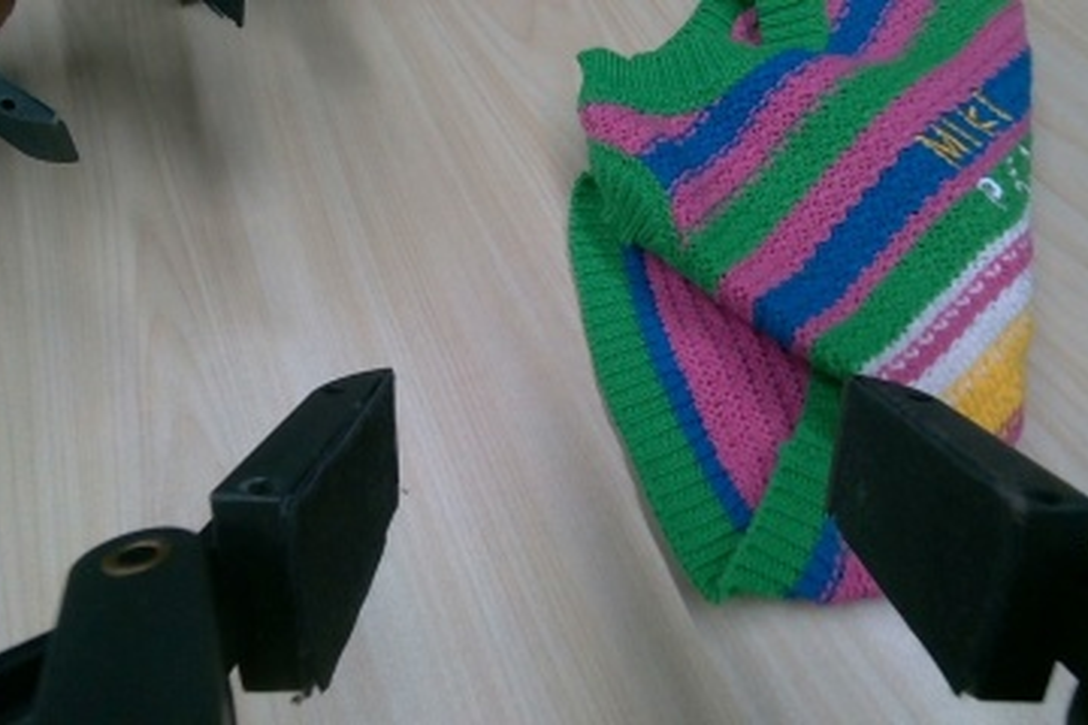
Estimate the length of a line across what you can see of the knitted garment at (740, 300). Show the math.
Physical size ≈ 12.0 cm
Edge pixels: (581, 300), (1026, 300)
Size in the image = 1026 - 581 = 445 px
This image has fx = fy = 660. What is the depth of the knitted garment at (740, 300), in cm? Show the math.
Distance from the camera = focal length × physical size / size in the image = 660 × 12.0 / 445 = 17.8 cm
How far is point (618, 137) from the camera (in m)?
0.195
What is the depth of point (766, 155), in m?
0.200
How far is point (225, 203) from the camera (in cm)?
25.1
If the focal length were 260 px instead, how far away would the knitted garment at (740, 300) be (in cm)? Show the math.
Distance from the camera = focal length × physical size / size in the image = 260 × 12.0 / 445 = 7.0 cm
